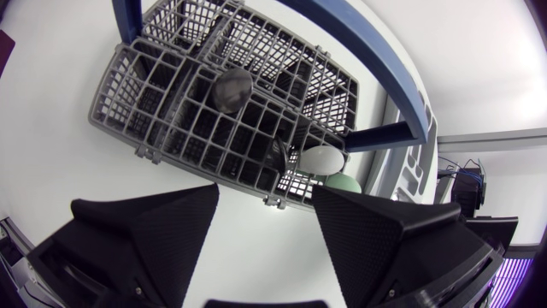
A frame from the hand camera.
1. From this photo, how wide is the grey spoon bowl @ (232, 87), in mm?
33 mm
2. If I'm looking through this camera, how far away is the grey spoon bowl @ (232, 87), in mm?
124 mm
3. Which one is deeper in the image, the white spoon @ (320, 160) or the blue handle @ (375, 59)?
The white spoon
